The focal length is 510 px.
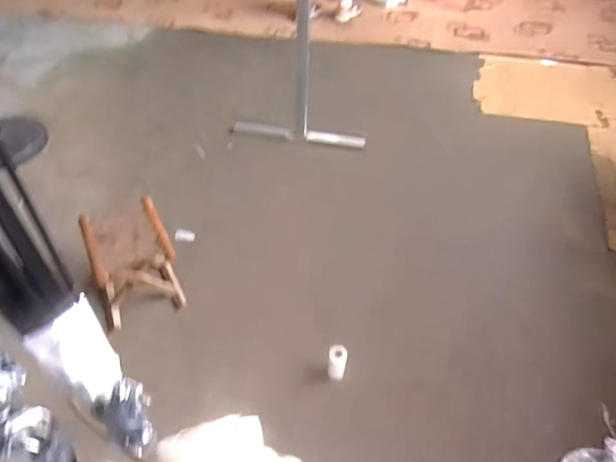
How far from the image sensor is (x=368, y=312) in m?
1.840

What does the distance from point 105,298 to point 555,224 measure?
1.620 metres

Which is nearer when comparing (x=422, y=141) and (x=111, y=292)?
(x=111, y=292)

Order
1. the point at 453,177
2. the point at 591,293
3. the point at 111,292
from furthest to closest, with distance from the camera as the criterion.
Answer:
the point at 453,177, the point at 591,293, the point at 111,292

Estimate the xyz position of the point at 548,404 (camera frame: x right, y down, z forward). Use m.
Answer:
(0.715, 0.520, 1.571)

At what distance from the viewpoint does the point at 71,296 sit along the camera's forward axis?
585 millimetres

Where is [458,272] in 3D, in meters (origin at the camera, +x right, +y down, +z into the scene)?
(0.555, 0.153, 1.924)

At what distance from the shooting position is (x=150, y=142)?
7.147ft

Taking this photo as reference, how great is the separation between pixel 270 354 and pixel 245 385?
139 millimetres

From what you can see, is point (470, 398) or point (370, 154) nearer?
point (470, 398)

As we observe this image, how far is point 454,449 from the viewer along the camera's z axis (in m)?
1.484

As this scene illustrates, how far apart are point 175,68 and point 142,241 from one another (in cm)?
115.5

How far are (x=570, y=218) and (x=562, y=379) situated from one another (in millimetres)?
641

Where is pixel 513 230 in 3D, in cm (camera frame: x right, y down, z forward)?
(77.1, -0.4, 197.3)

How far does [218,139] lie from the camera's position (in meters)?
2.244

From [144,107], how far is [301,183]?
2.648ft

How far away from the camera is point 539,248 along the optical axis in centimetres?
191.4

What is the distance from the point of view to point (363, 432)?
1.462 meters

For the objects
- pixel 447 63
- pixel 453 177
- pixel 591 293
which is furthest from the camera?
pixel 447 63

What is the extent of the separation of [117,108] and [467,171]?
62.04 inches

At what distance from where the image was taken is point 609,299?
1.751 metres

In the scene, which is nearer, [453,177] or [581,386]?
[581,386]

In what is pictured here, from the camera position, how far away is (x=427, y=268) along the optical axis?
1.941 metres
